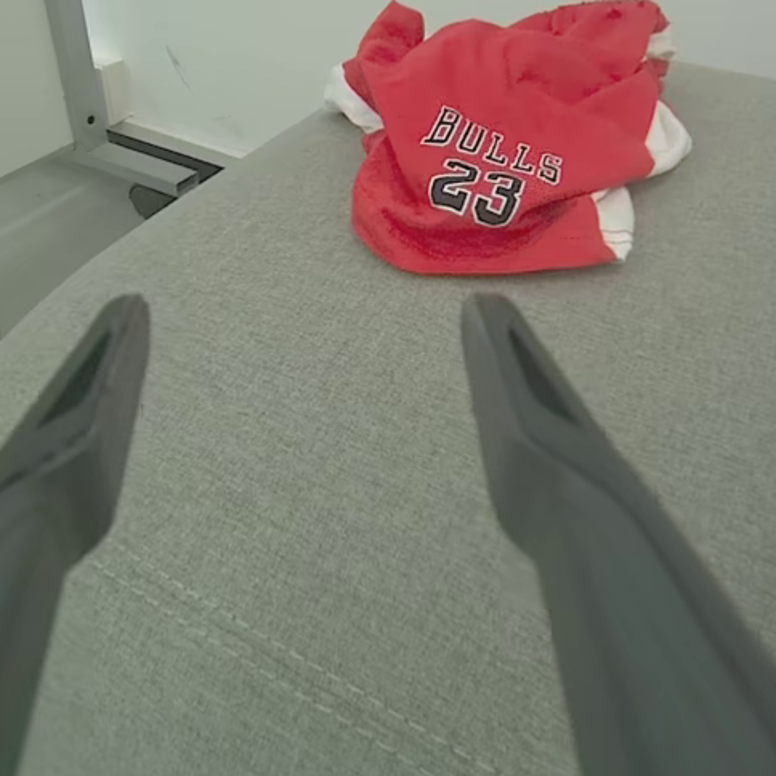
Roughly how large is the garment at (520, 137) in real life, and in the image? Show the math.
Actual size ≈ 15.7 cm
Opposite edges: (365, 139), (689, 135)
Size in the image = sqrt((689 - 365)^2 + (139 - 135)^2) = 324 px
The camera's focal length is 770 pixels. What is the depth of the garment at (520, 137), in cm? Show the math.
Depth = focal length * actual size / size in the image = 770 * 15.7 / 324 = 37.3 cm
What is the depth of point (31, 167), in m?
1.024
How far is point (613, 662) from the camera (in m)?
0.065
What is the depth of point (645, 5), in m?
0.427
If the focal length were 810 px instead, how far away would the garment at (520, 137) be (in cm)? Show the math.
Depth = focal length * actual size / size in the image = 810 * 15.7 / 324 = 39.2 cm
